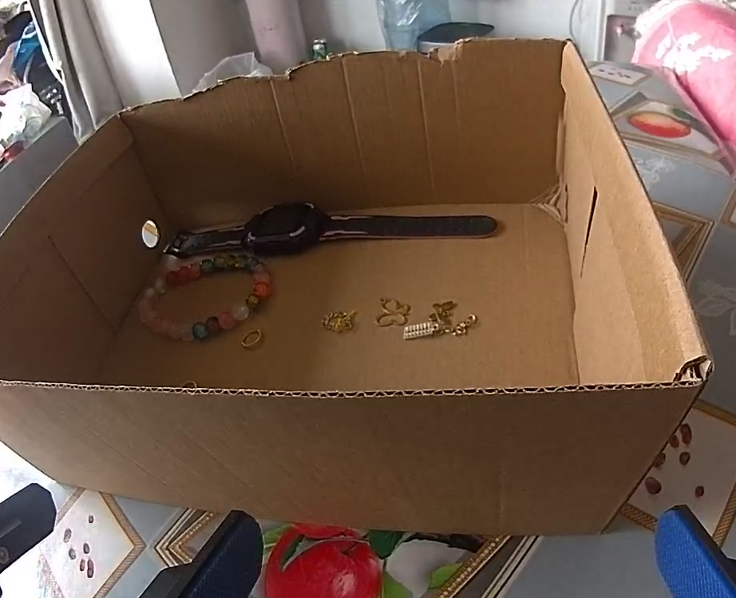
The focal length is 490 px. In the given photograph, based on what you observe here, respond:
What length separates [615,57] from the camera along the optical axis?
1.495m

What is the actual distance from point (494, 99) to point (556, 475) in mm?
210

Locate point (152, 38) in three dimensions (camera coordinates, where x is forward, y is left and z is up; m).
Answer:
(1.412, 0.777, 0.914)

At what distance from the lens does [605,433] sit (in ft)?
0.307

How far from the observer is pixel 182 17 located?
1478mm

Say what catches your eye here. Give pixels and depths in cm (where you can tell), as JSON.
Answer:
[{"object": "black watch", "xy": [297, 228], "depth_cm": 30.2}, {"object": "multicolour bead bracelet", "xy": [185, 328]}, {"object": "gold ring", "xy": [253, 338]}, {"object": "open cardboard box", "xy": [321, 448], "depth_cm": 11.7}]

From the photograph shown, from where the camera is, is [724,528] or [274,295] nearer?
[724,528]

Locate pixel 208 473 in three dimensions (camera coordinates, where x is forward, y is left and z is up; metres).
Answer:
(0.151, 0.055, -0.055)

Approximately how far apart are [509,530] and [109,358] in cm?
25.8

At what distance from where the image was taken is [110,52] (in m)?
1.446

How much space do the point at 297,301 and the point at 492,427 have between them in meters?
0.193

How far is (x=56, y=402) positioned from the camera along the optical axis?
129mm

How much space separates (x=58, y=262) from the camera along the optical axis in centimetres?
25.3

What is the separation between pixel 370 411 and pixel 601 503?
0.085 meters

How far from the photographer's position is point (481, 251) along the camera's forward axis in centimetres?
27.4

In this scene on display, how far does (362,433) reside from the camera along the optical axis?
107mm

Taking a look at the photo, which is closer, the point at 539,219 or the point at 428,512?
the point at 428,512

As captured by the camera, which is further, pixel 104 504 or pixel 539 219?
pixel 539 219
